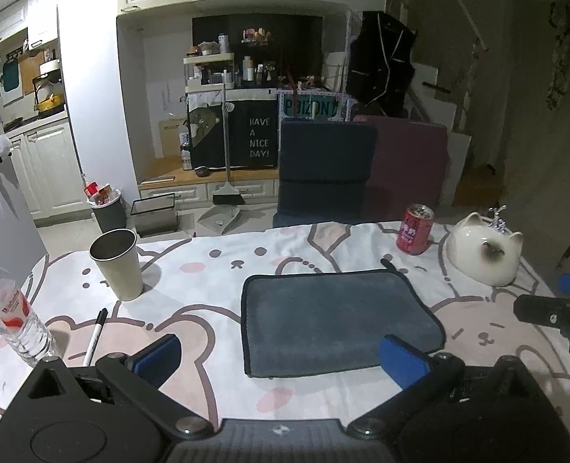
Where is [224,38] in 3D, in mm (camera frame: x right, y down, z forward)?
(-382, -1277, 1648)

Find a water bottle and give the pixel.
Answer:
(10, 307)

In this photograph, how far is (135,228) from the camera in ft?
6.057

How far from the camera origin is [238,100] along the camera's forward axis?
1.844m

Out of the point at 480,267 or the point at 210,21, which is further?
the point at 210,21

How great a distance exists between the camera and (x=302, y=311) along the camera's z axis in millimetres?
443

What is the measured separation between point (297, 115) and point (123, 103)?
45.38 inches

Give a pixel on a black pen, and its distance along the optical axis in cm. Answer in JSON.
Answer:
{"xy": [95, 336], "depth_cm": 38.2}

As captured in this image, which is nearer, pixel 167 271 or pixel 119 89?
pixel 167 271

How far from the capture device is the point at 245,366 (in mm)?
364

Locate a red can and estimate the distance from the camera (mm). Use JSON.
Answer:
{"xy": [416, 228], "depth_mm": 556}

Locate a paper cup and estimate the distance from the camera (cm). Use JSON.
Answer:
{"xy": [118, 263], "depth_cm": 40.4}

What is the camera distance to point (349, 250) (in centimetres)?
59.0

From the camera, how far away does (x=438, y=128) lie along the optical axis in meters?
1.869

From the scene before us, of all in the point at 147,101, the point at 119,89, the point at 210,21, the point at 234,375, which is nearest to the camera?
the point at 234,375

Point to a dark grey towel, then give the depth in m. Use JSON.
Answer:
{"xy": [333, 322], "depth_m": 0.427}

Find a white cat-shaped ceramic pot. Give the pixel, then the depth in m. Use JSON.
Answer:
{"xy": [482, 250], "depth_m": 0.499}

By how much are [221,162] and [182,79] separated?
81.1cm

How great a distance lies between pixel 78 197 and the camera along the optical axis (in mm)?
1934

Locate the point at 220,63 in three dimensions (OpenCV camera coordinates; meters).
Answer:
(-0.415, -1.135, 1.751)

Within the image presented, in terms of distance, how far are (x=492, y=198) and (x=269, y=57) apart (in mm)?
2427

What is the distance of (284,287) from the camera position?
0.489 meters

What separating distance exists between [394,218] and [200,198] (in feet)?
4.592
